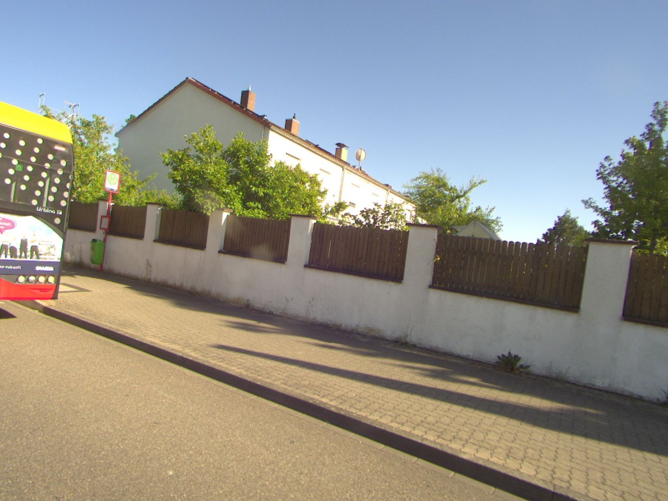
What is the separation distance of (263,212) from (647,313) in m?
8.42

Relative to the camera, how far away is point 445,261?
23.7 ft

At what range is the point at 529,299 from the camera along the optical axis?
655cm

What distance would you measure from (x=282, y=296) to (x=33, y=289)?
4539mm

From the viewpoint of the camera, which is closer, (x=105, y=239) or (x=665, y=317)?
(x=665, y=317)

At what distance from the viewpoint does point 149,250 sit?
1131 cm

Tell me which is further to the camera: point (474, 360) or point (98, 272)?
point (98, 272)

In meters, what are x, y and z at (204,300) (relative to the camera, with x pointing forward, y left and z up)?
(9.70, 3.13, -1.16)

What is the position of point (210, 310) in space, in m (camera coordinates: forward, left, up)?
(8.62, 2.65, -1.24)

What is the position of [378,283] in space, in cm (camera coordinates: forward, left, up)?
(772, -81, -60)

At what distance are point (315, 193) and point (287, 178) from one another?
280 cm

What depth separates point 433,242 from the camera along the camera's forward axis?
7.25 metres

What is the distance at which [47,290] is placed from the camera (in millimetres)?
5854

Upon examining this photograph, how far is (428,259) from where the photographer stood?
7272 millimetres

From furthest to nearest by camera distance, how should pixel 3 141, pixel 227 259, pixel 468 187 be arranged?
1. pixel 468 187
2. pixel 227 259
3. pixel 3 141

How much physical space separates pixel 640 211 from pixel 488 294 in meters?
2.74

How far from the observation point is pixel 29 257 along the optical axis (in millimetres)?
5533

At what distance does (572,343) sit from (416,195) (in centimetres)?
1049

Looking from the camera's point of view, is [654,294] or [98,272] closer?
[654,294]

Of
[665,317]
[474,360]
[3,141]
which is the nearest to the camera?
[3,141]

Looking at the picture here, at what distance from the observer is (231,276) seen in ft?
31.7

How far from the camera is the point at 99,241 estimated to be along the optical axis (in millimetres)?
11958

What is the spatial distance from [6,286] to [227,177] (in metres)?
6.53
